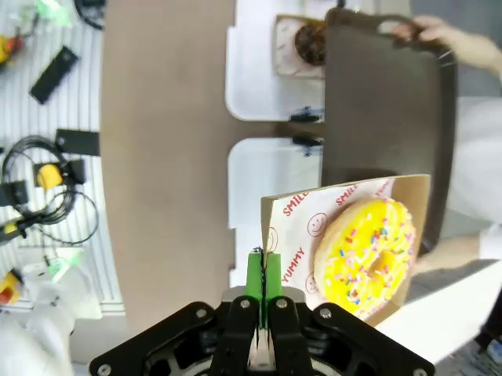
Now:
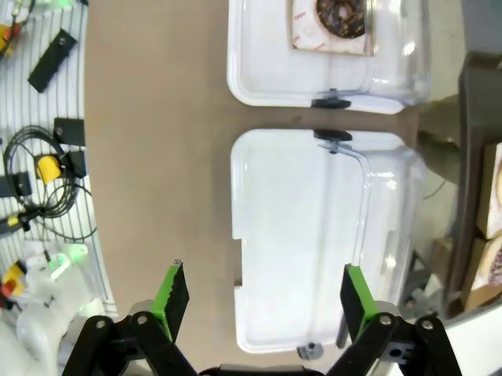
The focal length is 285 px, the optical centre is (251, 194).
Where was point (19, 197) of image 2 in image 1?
[16, 205]
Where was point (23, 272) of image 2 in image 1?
[19, 280]
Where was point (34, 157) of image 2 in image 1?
[35, 165]
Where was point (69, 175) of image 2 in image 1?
[70, 182]
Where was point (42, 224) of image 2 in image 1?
[40, 230]
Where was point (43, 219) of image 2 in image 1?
[41, 226]
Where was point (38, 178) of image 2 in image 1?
[37, 186]
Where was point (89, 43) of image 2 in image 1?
[105, 59]
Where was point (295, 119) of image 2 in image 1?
[277, 130]
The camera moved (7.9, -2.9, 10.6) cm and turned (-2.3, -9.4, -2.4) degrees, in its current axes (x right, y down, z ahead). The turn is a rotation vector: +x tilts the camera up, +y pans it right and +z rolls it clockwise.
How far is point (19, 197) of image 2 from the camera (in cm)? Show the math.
Same point in image 1: (16, 205)
Lens distortion: too large to triangulate
Estimated depth: about 55.3 cm
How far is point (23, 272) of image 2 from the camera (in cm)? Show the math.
Same point in image 1: (19, 280)
Lens distortion: too large to triangulate
Estimated depth: about 61.0 cm
